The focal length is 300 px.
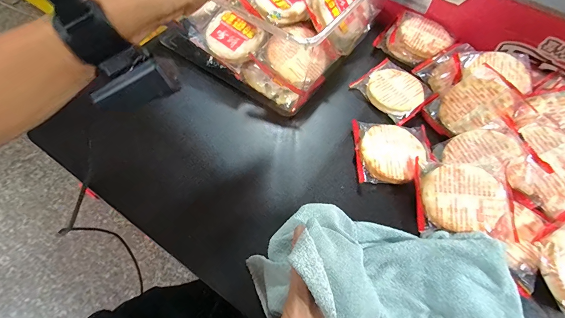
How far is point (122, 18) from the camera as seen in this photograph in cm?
22.7

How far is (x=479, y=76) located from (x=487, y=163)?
0.122 m

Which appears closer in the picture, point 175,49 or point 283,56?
point 283,56

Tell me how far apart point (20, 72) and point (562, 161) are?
0.522 meters

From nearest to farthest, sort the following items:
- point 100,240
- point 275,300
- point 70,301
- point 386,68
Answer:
point 275,300
point 386,68
point 70,301
point 100,240

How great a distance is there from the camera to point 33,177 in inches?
44.26

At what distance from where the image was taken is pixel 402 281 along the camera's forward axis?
1.006ft

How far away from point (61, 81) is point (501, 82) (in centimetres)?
47.1

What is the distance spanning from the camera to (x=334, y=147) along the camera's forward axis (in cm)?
40.0

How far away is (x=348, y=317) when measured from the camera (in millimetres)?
236

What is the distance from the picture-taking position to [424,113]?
42.4 cm

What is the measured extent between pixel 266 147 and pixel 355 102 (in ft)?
0.492

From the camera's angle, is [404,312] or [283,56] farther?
[283,56]

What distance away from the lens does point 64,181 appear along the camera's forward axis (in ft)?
3.688

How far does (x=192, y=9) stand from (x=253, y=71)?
17.1 cm

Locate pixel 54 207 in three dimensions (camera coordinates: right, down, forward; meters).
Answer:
(-0.808, 0.170, 1.075)

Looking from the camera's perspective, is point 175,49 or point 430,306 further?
point 175,49

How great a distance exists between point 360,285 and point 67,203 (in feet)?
3.874

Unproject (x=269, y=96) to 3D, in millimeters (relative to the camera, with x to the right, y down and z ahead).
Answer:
(-18, -86, 419)

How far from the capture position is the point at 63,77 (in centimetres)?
23.9

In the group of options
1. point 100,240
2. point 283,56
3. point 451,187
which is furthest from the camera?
point 100,240

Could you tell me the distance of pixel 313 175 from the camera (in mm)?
378

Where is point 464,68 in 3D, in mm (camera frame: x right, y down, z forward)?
(249, -124, 418)
